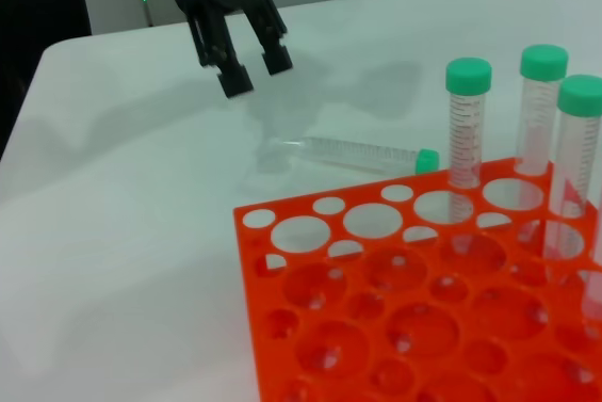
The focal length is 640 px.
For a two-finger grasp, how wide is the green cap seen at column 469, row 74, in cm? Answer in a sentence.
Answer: The breadth of the green cap seen at column 469, row 74 is about 2.0 centimeters.
